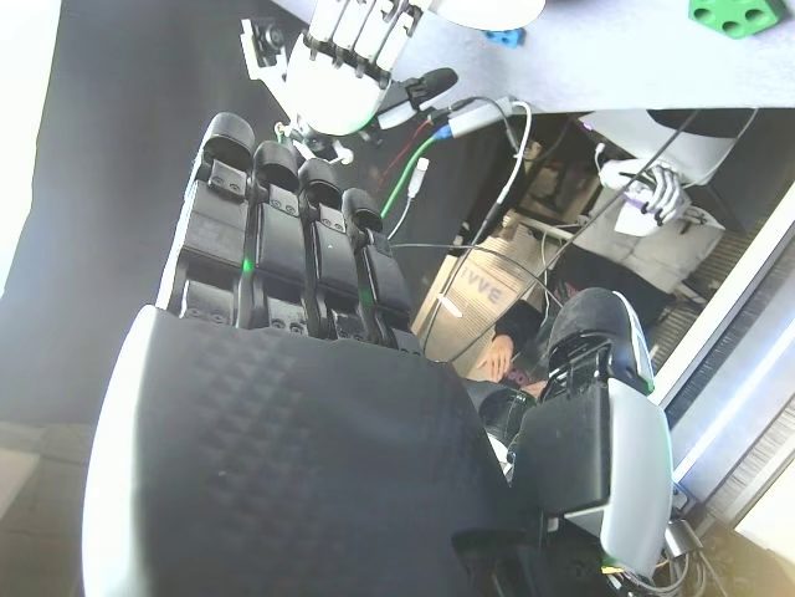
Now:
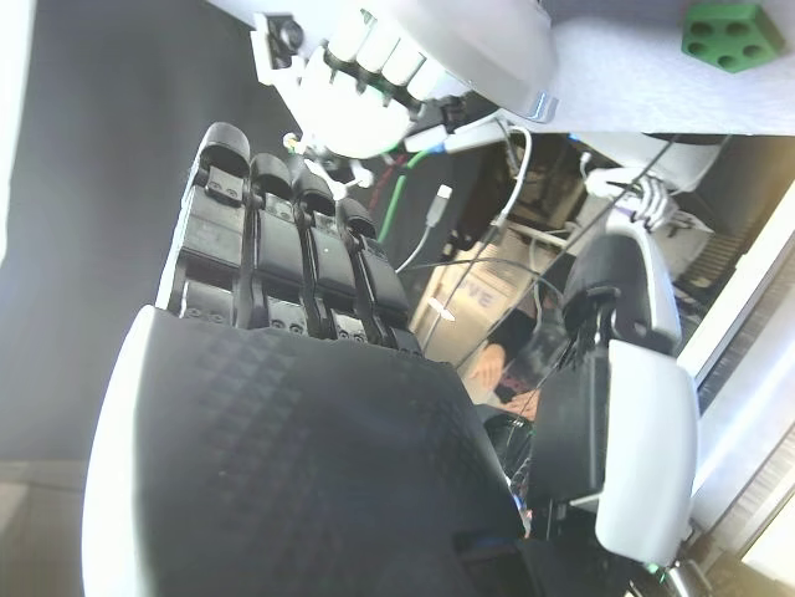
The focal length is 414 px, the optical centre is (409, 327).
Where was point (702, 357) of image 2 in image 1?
[704, 337]
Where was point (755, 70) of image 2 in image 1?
[758, 36]
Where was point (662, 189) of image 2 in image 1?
[675, 182]
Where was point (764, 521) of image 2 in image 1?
[758, 492]
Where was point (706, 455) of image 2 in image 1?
[704, 429]
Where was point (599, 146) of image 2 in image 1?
[612, 135]
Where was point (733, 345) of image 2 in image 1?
[735, 323]
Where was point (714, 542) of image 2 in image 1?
[709, 511]
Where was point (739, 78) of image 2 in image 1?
[743, 46]
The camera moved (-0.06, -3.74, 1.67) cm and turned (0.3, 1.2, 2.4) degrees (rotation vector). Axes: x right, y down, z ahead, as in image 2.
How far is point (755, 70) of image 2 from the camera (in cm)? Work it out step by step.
Match in image 1: (758, 36)
Lens distortion: too large to triangulate
Estimated depth ≈ 25.1 cm
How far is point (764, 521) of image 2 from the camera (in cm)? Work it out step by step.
Match in image 1: (758, 492)
Lens distortion: too large to triangulate
Estimated depth ≈ 39.1 cm
